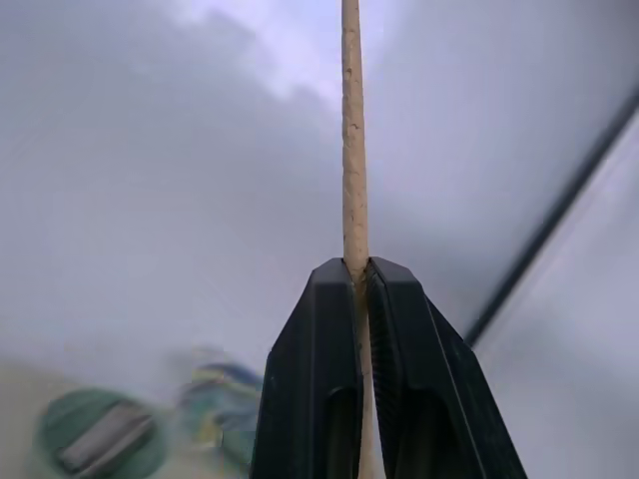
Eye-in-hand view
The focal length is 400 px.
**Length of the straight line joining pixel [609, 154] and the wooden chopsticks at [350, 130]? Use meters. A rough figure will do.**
0.94

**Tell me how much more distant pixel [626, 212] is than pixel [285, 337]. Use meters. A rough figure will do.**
0.77

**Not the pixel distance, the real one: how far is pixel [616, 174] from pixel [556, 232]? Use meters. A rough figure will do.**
0.18

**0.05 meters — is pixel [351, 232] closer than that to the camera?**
no

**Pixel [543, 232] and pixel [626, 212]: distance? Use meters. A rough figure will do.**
0.19

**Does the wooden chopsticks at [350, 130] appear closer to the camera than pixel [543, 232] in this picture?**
yes

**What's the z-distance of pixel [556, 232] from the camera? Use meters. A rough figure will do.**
0.83

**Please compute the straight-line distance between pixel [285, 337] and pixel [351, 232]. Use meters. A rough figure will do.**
0.04

